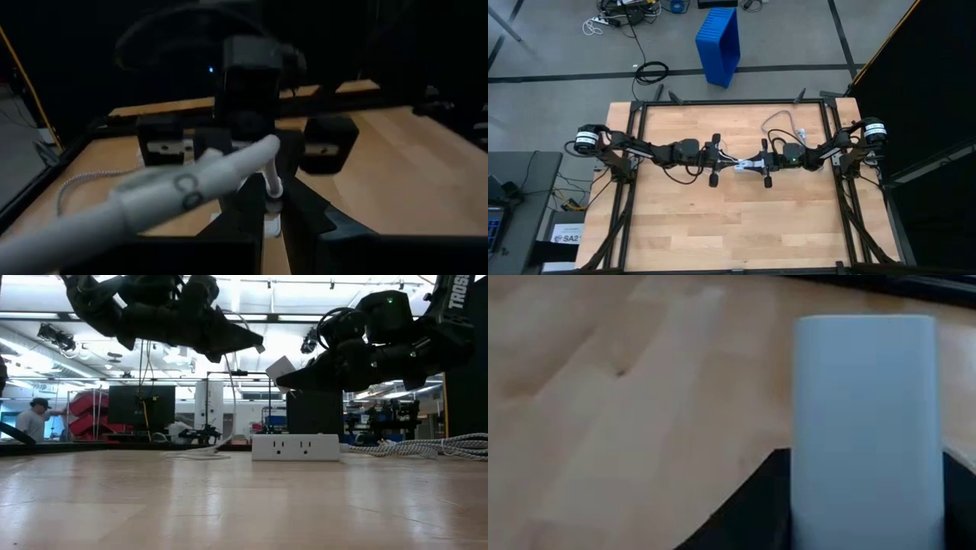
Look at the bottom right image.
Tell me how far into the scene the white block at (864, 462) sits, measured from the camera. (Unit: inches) About 3.2 in
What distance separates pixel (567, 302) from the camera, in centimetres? About 43.1 cm
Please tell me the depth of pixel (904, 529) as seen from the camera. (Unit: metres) About 0.077 m
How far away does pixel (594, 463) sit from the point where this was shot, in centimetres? About 27.9 cm
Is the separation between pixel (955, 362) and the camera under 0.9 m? Yep
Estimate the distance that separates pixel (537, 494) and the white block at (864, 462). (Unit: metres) About 0.211 m
